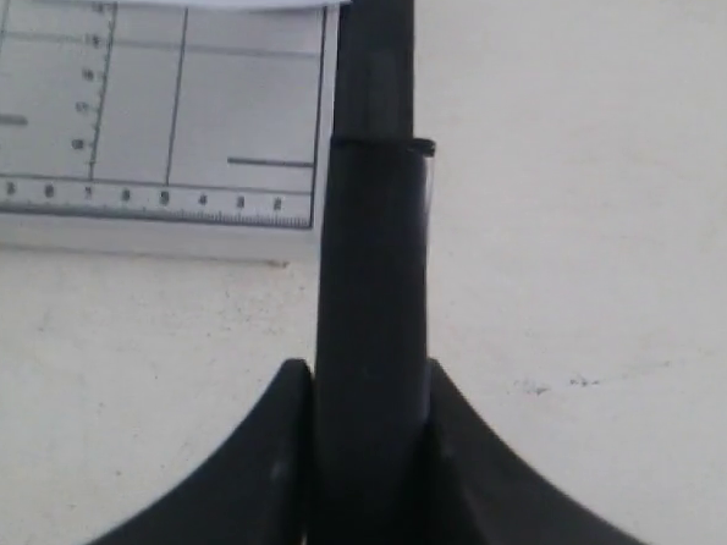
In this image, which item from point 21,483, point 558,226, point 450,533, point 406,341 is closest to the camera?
point 450,533

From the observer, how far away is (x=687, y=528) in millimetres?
196

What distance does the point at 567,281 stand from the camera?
20.7cm

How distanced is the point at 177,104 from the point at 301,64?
37 mm

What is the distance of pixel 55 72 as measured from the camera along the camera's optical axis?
0.167 metres

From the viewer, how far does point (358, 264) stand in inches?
3.47

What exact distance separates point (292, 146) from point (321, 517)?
11.8cm

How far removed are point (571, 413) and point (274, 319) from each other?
10.1cm

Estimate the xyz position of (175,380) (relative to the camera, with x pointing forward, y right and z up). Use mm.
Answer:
(193, -60, -34)

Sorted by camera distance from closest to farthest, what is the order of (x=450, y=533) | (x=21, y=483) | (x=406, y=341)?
1. (x=450, y=533)
2. (x=406, y=341)
3. (x=21, y=483)

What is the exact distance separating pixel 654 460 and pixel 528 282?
68 millimetres

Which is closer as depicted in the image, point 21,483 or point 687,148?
point 21,483

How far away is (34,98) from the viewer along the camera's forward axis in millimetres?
166

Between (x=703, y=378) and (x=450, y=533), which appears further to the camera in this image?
(x=703, y=378)

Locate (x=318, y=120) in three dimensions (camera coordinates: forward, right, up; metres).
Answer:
(0.171, -0.013, 0.044)

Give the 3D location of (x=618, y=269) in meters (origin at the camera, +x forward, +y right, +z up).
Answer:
(0.209, 0.088, 0.001)

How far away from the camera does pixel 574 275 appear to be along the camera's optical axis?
0.682 ft

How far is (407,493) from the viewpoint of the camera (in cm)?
7.6

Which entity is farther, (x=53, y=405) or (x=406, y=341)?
(x=53, y=405)

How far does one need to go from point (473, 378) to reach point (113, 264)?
0.124 m

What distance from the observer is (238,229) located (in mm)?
166

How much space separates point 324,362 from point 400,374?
11 millimetres

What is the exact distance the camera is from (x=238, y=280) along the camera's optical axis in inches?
7.87
